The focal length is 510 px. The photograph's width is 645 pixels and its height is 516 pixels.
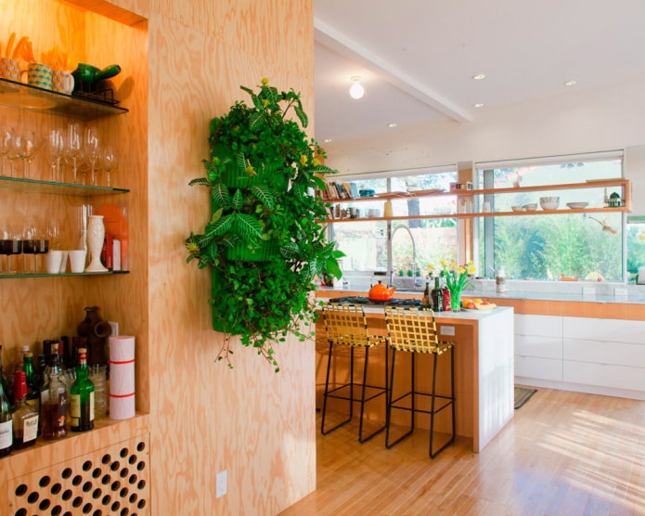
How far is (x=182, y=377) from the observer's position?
213 centimetres

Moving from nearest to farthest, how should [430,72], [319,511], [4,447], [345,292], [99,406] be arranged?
[4,447] < [99,406] < [319,511] < [430,72] < [345,292]

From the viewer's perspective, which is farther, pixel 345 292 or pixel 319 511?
pixel 345 292

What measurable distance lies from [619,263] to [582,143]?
131 centimetres

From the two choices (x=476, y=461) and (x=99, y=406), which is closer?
(x=99, y=406)

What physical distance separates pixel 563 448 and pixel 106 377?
2970mm

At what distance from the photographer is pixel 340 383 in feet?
13.7

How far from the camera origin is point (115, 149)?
209cm

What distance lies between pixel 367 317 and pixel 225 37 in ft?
7.61

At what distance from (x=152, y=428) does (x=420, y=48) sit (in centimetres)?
350

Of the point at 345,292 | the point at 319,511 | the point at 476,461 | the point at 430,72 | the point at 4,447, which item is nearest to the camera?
the point at 4,447

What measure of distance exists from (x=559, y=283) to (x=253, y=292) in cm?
454

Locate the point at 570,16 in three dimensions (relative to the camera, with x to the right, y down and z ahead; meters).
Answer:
(1.75, -1.70, 3.62)

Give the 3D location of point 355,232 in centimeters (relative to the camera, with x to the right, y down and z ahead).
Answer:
(48, -37, 737)

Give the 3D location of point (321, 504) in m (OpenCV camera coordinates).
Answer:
(0.00, 1.30, 2.71)

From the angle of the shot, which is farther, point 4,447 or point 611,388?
point 611,388

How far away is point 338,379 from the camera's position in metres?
4.20

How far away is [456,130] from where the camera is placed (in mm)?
6234

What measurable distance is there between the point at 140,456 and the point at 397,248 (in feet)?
17.8

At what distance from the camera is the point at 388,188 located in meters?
7.05

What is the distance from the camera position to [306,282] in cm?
226

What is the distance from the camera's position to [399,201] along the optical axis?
693 centimetres

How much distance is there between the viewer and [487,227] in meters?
6.18
